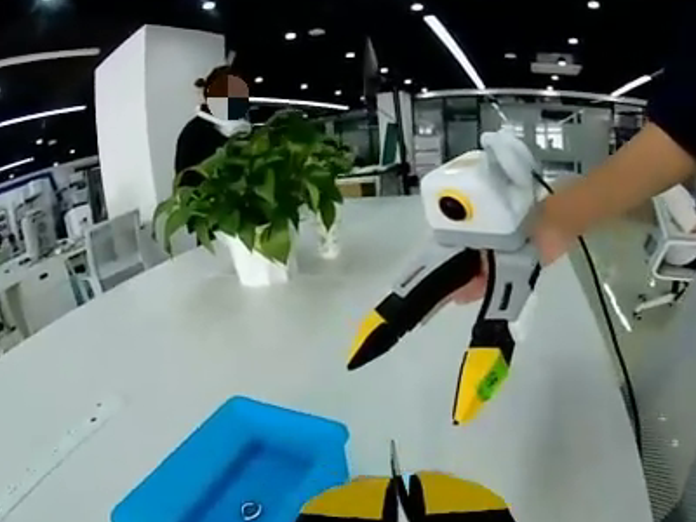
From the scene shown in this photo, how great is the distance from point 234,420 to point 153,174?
3.02m

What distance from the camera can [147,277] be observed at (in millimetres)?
998

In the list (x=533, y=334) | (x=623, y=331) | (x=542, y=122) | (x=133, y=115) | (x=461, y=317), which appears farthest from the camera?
(x=542, y=122)

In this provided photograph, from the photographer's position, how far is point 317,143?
26.58 inches

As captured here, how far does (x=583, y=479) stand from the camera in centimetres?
20.5

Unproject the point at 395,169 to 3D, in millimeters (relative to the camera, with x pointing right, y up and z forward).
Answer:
(254, 512, 1994)

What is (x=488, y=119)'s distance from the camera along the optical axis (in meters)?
5.34

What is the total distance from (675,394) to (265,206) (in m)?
0.65

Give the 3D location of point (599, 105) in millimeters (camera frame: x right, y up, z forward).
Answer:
(3899, 2724, 4563)

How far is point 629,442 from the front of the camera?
22.2 cm

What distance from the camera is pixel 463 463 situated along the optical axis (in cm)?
25.6

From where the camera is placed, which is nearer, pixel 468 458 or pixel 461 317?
pixel 468 458

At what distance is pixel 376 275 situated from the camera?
723 millimetres

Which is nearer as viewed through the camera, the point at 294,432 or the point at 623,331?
the point at 294,432

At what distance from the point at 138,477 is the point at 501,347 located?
1.146 feet

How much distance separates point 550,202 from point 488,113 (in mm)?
5920

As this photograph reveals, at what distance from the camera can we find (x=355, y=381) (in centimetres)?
39.3

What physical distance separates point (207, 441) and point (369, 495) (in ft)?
0.77

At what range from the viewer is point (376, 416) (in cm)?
33.3

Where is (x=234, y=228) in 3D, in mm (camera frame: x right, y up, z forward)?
(-197, 59, 613)

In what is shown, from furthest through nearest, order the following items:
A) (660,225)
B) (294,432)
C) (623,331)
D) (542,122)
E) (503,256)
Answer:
1. (542,122)
2. (623,331)
3. (660,225)
4. (294,432)
5. (503,256)

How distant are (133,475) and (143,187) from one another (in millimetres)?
3105

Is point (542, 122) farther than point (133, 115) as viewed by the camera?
Yes
